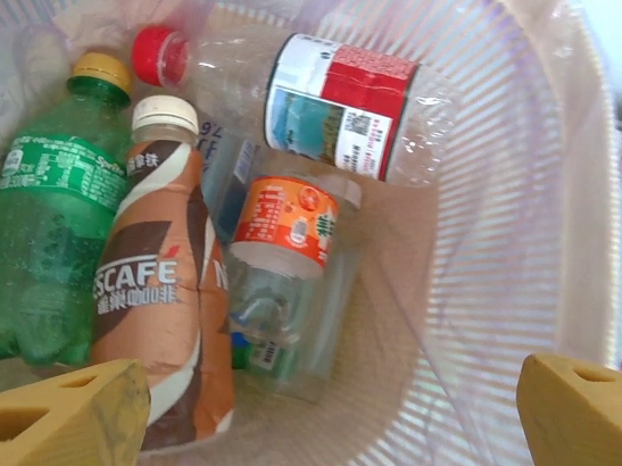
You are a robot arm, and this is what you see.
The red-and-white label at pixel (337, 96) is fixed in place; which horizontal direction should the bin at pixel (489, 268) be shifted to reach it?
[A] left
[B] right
A
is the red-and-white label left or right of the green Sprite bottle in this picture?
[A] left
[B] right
B
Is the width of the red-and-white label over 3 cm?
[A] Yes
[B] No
A
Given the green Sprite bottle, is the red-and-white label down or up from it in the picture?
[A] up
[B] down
A
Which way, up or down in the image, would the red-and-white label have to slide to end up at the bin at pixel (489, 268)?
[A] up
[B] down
B
